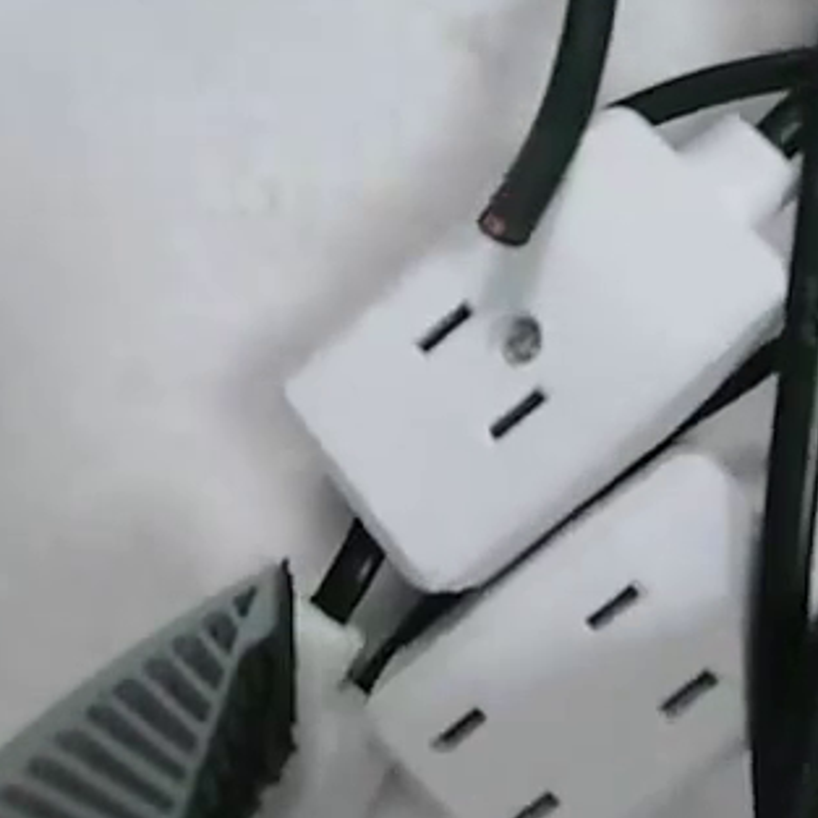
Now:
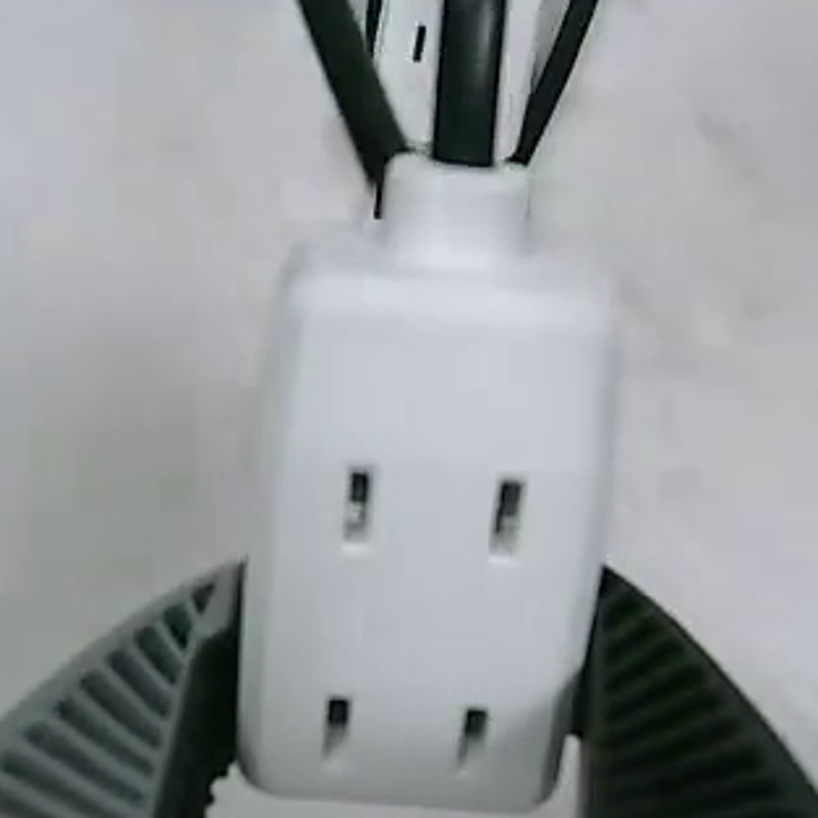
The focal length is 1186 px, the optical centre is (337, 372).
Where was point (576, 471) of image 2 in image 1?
moved
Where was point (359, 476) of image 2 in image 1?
moved
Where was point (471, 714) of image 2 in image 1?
moved
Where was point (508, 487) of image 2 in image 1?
moved
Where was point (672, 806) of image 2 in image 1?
on the gripper
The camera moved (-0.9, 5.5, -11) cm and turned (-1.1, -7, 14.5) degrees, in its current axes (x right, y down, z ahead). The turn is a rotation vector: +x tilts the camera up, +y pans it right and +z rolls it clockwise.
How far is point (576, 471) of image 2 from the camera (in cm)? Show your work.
Same point in image 1: it moved, so can't triangulate
Estimated depth ~ 10.3 cm
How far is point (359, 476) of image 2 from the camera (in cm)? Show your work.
Same point in image 1: it moved, so can't triangulate
Estimated depth ~ 10.7 cm
